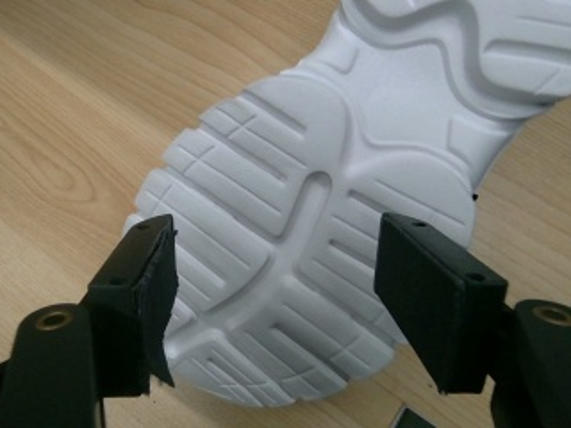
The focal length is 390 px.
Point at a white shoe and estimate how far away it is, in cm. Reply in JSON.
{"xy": [368, 134], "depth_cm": 12.0}
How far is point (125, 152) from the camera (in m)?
0.206
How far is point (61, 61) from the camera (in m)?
0.223
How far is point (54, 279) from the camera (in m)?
0.187
